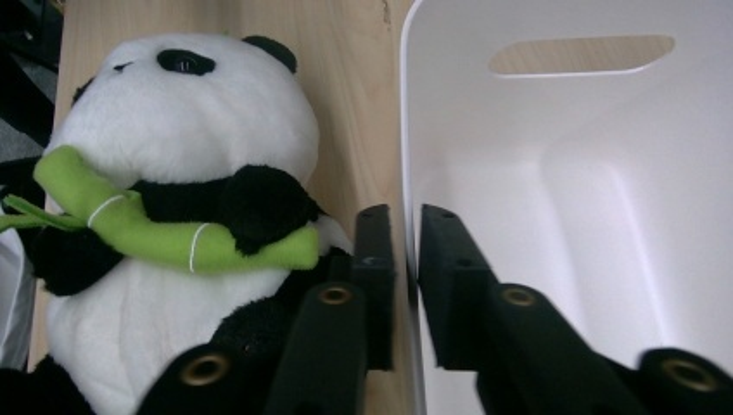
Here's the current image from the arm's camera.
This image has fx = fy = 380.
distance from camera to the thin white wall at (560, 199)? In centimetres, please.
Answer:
24.9
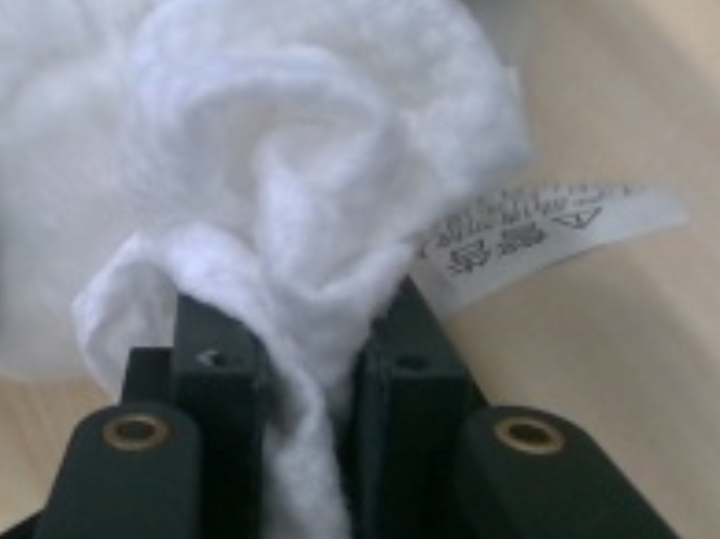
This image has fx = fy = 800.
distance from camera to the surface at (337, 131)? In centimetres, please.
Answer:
8.6
